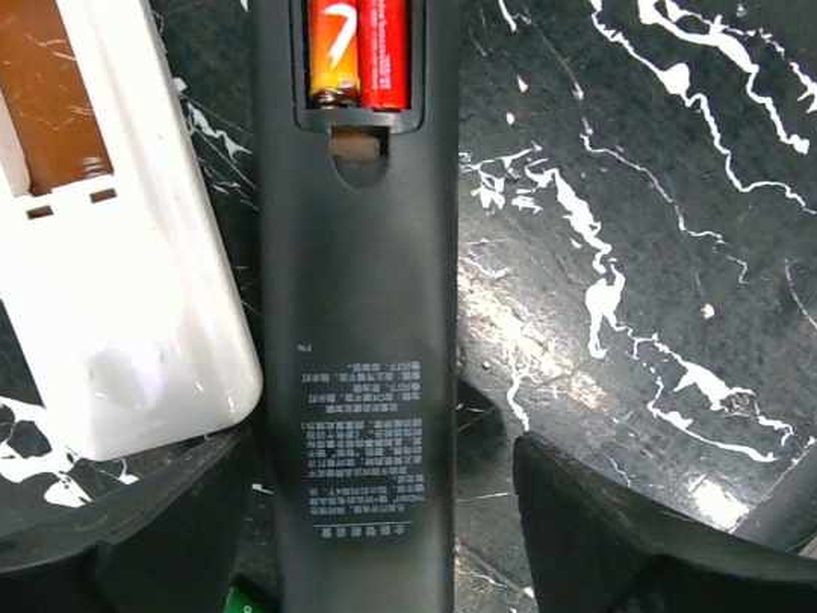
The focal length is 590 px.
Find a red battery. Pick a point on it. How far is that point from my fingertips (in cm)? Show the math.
Where the fingertips would meet: at (380, 445), depth ≈ 14.9 cm
Red battery: at (374, 34), depth ≈ 12.0 cm
Ahead = object depth - fingertip depth = 12.0 - 14.9 = -2.9 cm
Right of the fingertips ≈ -0.1 cm
Down from the fingertips ≈ -8.8 cm
Total distance = √(ahead² + right² + down²) = √((-2.9)² + (-0.1)² + (-8.8)²) = 9.3 cm
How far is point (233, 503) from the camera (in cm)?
13.0
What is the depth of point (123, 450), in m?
0.136
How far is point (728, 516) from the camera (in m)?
0.172
